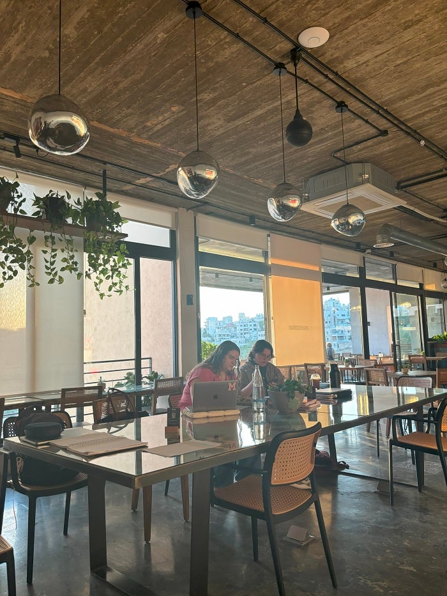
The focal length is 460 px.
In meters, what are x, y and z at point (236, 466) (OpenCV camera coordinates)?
(0.08, 1.00, 2.71)

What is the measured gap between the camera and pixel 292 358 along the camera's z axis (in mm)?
9164

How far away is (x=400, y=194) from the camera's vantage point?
7.14 m

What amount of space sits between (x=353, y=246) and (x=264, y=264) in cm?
335

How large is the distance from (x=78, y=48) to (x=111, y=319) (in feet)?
13.1

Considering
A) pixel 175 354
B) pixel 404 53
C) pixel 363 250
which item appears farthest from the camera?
pixel 363 250

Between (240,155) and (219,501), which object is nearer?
(219,501)

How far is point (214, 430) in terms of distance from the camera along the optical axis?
260 cm

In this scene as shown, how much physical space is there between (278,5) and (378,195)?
3287 millimetres

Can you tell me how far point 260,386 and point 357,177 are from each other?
347cm

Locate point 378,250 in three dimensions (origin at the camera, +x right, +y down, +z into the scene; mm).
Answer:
(4034, -1243, 11836)

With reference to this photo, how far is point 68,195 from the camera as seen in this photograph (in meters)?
4.07

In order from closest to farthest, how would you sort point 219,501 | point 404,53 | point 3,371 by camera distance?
point 219,501 → point 404,53 → point 3,371

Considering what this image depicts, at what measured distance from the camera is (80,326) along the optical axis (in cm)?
622

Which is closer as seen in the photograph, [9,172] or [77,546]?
[77,546]

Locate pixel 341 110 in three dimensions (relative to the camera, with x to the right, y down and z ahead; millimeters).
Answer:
(1150, -1826, 4453)

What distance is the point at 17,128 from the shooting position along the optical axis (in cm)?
471

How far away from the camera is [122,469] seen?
184cm

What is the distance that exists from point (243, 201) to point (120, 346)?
298cm

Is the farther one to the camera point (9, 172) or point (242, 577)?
point (9, 172)

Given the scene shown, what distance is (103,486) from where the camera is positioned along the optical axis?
102 inches

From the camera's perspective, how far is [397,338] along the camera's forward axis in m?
13.2

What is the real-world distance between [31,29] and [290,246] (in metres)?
7.00
